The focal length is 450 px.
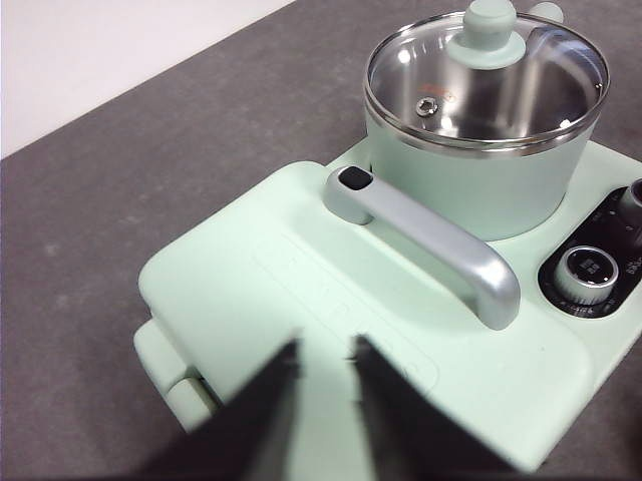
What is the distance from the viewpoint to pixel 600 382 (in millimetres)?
269

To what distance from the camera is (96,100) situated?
0.61m

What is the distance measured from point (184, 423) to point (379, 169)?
0.22 m

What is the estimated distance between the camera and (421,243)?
254 millimetres

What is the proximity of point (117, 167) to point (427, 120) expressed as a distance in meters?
0.38

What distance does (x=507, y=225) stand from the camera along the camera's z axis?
32.4 cm

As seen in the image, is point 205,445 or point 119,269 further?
point 119,269

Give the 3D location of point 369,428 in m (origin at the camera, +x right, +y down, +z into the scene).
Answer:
(0.010, 0.048, 0.117)

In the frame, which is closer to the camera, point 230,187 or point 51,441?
point 51,441

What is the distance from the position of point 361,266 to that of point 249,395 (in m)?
0.20

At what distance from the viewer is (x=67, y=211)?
0.49 meters

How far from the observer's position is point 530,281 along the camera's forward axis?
12.27 inches

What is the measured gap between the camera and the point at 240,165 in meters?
0.50

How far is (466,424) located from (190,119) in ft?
1.58

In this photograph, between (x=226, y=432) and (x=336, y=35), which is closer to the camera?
(x=226, y=432)

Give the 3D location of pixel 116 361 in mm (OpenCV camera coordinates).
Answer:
(-171, 97, 371)

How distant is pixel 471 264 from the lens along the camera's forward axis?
0.24 meters

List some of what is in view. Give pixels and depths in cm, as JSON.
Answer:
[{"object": "steel handle", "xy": [431, 242], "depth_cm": 25.1}]
